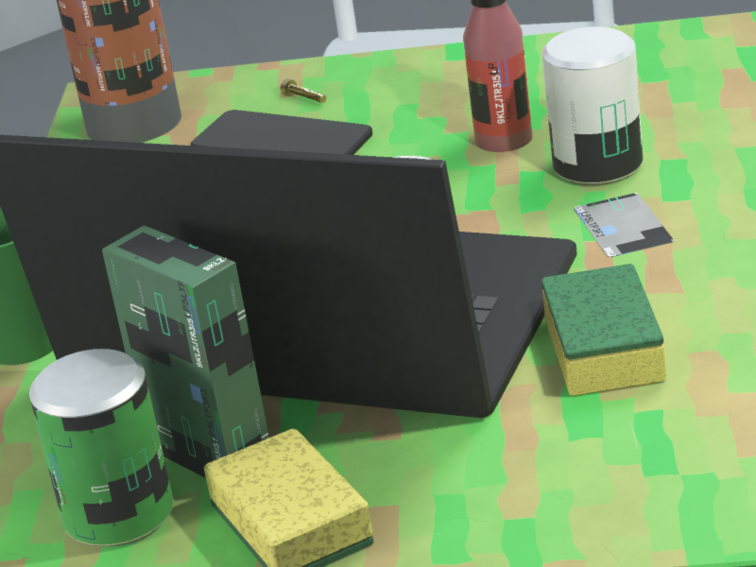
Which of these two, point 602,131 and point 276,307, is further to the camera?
point 602,131

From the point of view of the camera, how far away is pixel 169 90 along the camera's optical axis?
1833 mm

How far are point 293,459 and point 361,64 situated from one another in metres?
0.672

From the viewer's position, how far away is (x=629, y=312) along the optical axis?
1.416 meters

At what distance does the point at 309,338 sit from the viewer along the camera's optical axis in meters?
1.397

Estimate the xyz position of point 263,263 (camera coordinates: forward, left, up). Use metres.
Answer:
(1.364, 0.077, 0.014)

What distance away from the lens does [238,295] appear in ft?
4.281

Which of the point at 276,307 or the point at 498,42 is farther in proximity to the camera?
the point at 498,42

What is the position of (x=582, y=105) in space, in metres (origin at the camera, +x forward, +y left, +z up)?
(1.614, -0.162, 0.141)

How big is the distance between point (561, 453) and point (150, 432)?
27.0 cm

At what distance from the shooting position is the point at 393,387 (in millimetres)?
1401

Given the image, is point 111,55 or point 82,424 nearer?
point 82,424

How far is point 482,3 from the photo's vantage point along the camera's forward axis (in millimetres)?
1667

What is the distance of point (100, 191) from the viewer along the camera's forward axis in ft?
4.499

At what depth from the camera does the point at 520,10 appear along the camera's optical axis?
4172 millimetres

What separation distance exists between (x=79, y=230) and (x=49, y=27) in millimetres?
3071

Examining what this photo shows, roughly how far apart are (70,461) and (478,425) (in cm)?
28.1
